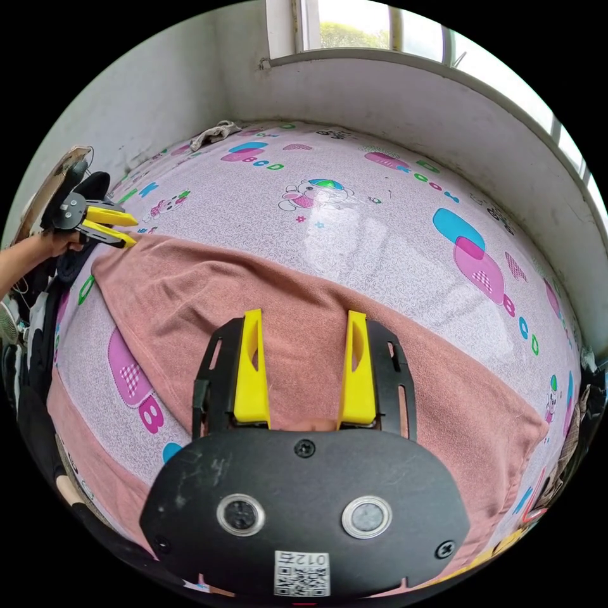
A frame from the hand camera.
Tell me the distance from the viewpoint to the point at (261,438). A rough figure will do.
Roughly 2 inches from the viewpoint.
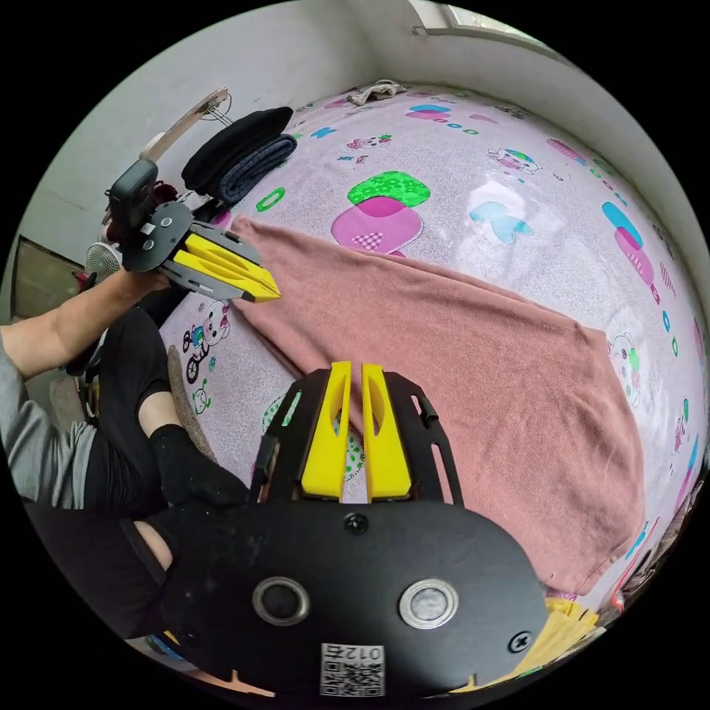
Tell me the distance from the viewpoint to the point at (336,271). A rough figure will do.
Roughly 11 inches from the viewpoint.
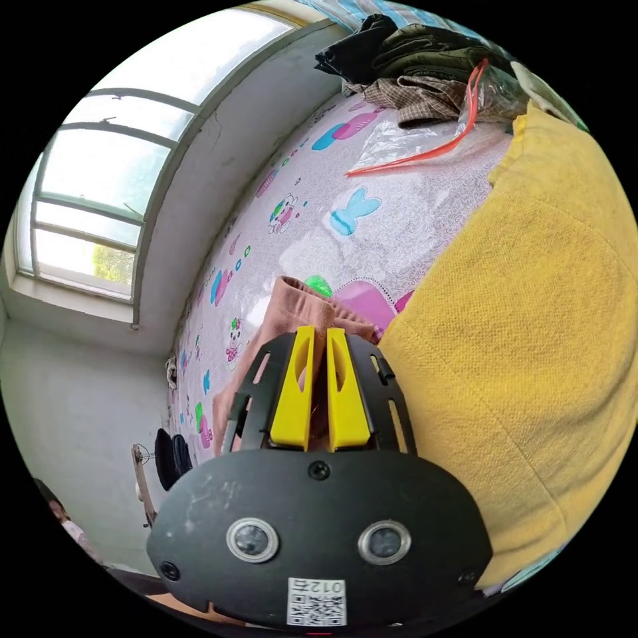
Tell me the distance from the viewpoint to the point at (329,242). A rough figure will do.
Roughly 10 inches from the viewpoint.
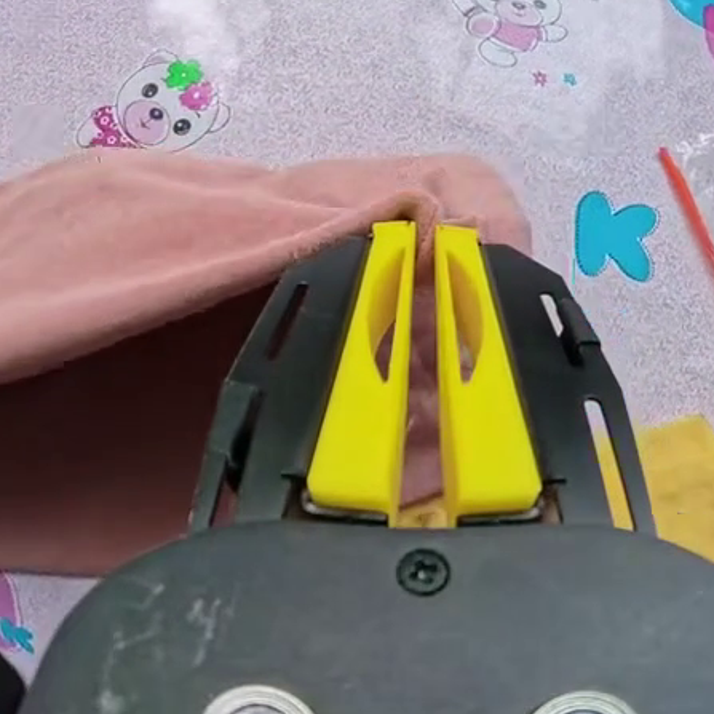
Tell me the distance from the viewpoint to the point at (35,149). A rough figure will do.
Roughly 12 inches from the viewpoint.
